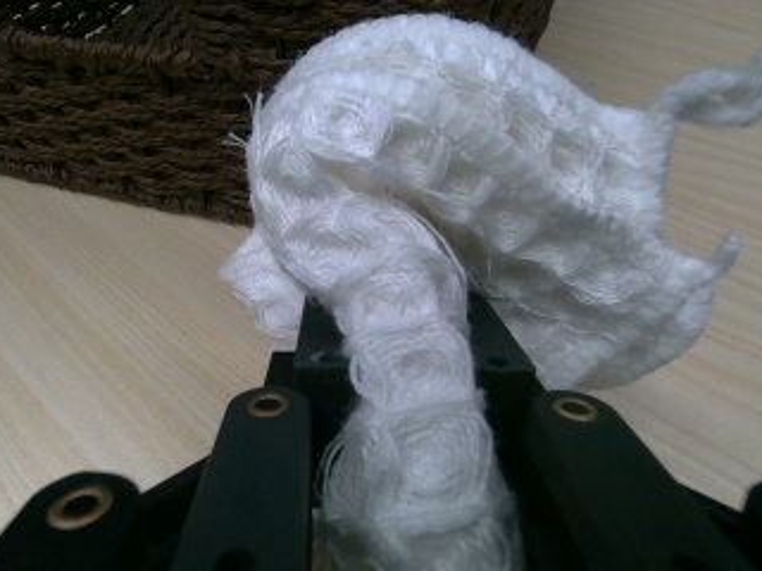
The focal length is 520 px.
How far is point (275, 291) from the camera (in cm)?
9.9
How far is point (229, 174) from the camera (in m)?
0.201
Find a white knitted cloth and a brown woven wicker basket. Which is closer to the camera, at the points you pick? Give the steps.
White knitted cloth: pixel (446, 172), depth ≈ 8.0 cm
Brown woven wicker basket: pixel (75, 93), depth ≈ 19.4 cm
Comparison: 8.0 < 19.4
Closer to the camera: white knitted cloth
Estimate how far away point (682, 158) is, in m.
0.229
